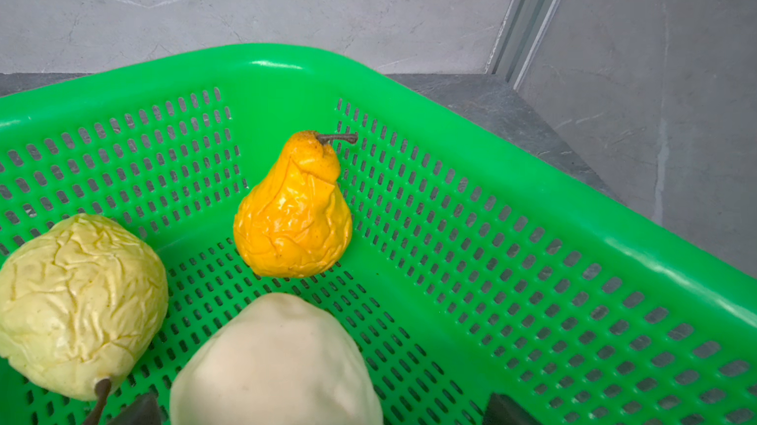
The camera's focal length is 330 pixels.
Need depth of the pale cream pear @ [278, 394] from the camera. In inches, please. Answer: Around 3.9 inches.
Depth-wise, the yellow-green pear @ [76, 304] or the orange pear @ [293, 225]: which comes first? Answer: The yellow-green pear.
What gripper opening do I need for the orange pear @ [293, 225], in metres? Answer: Around 0.057 metres.
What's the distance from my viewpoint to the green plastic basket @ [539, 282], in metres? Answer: Around 0.141 metres.
